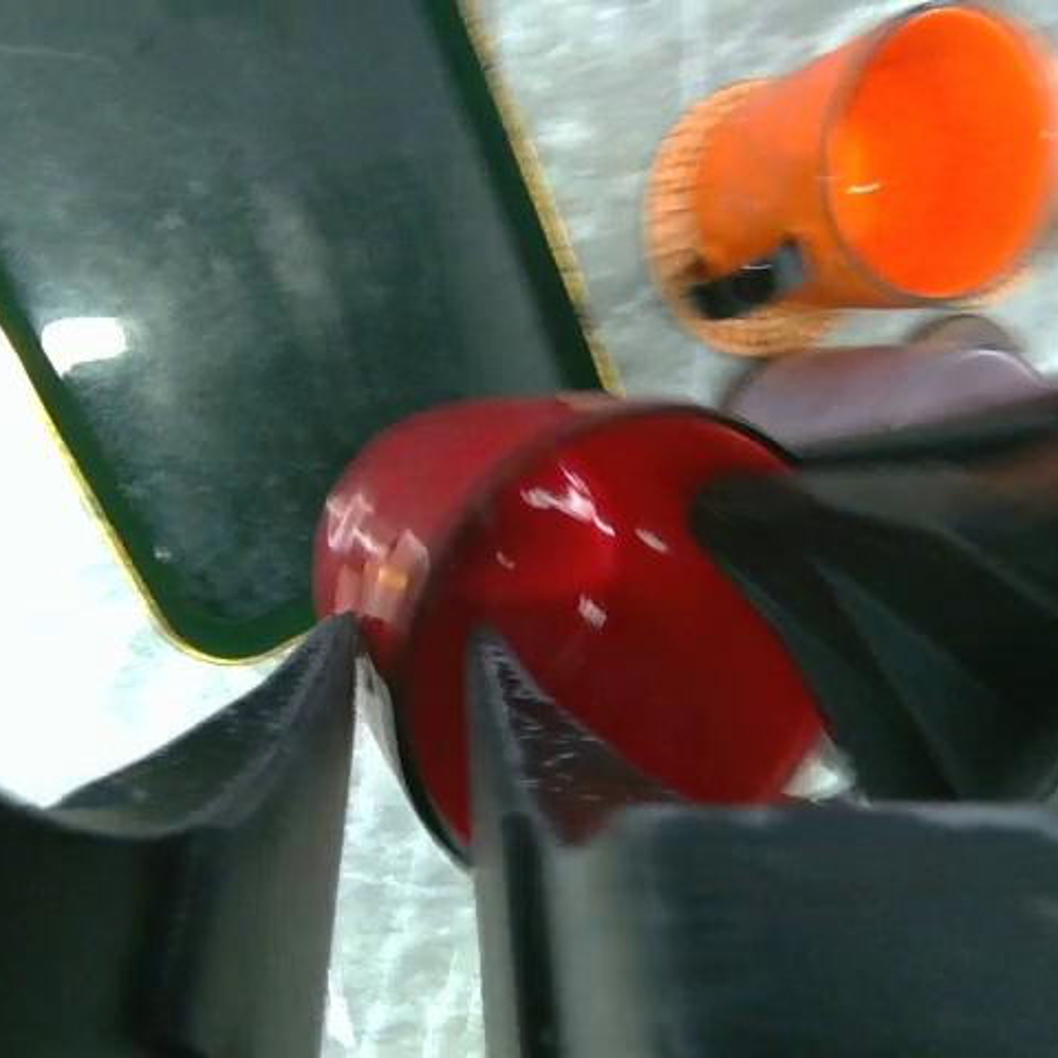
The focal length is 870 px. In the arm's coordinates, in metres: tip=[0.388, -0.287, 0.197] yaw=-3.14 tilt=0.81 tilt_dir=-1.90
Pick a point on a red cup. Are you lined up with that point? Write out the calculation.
Red cup: at (530, 519)
Spot straight below the gripper: (412, 636)
Gap right in the image ≈ 0.042 m
Gap up in the image ≈ 0.015 m
Image right, in the arm's axes = (cos(yaw), sin(yaw)) = (cos(-3.14), sin(-3.14)) = (-1.000, -0.002)
Image up, in the arm's axes = (-sin(yaw), cos(yaw)) = (0.002, -1.000)
Move = gap right × image right + gap up × image up = 0.042 × (-1.000, -0.002) + 0.015 × (0.002, -1.000) = (-0.042, -0.015) m
Goal = tip + move = (0.388, -0.287) + (-0.042, -0.015) = (0.346, -0.302) m
Length of the move = √((-0.042)² + (-0.015)²) = 0.045 m
Lined up (within 0.02 m)? 0.045 ≥ 0.02, so no
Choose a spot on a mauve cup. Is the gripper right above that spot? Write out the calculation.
Mauve cup: at (957, 364)
Spot straight below the gripper: (412, 636)
Gap right in the image ≈ 0.203 m
Gap up in the image ≈ 0.058 m
Image right, in the arm's axes = (cos(yaw), sin(yaw)) = (cos(-3.14), sin(-3.14)) = (-1.000, -0.002)
Image up, in the arm's axes = (-sin(yaw), cos(yaw)) = (0.002, -1.000)
Move = gap right × image right + gap up × image up = 0.203 × (-1.000, -0.002) + 0.058 × (0.002, -1.000) = (-0.203, -0.058) m
Goal = tip + move = (0.388, -0.287) + (-0.203, -0.058) = (0.185, -0.345) m
Length of the move = √((-0.203)² + (-0.058)²) = 0.211 m
Lined up (within 0.02 m)? 0.211 ≥ 0.02, so no
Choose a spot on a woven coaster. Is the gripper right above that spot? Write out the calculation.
Woven coaster: at (781, 329)
Spot straight below the gripper: (412, 636)
Gap right in the image ≈ 0.203 m
Gap up in the image ≈ 0.077 m
Image right, in the arm's axes = (cos(yaw), sin(yaw)) = (cos(-3.14), sin(-3.14)) = (-1.000, -0.002)
Image up, in the arm's axes = (-sin(yaw), cos(yaw)) = (0.002, -1.000)
Move = gap right × image right + gap up × image up = 0.203 × (-1.000, -0.002) + 0.077 × (0.002, -1.000) = (-0.203, -0.077) m
Goal = tip + move = (0.388, -0.287) + (-0.203, -0.077) = (0.185, -0.364) m
Length of the move = √((-0.203)² + (-0.077)²) = 0.217 m
Lined up (within 0.02 m)? 0.217 ≥ 0.02, so no
